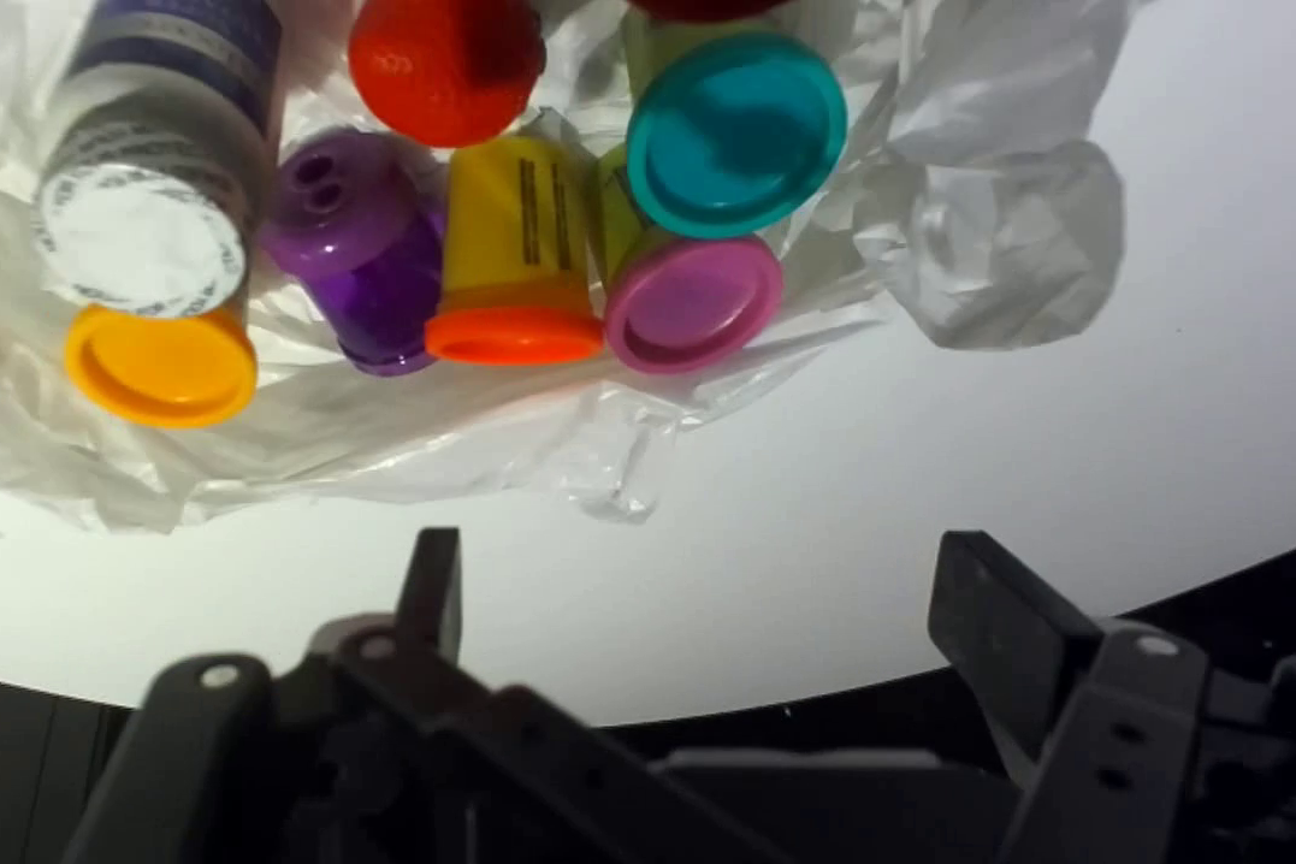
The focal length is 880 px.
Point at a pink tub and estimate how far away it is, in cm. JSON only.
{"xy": [692, 307], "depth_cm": 24.2}
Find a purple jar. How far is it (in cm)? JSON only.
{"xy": [364, 271], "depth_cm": 24.4}
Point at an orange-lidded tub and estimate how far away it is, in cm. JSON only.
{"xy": [519, 224], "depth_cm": 23.6}
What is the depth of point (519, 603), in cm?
53.9
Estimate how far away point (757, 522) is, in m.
0.488
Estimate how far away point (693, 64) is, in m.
0.191
